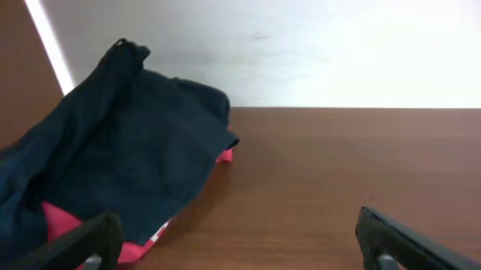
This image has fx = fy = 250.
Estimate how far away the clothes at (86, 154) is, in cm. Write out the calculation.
Real size ~ 19.1 cm
Edges: (49, 114), (157, 229)
Size in the image = sqrt((157 - 49)**2 + (229 - 114)**2) = 158 px
Depth = focal length * real size / size in the image = 250 * 19.1 / 158 = 30.2 cm
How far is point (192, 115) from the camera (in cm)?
30.9
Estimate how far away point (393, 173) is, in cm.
37.9
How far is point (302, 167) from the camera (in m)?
0.40
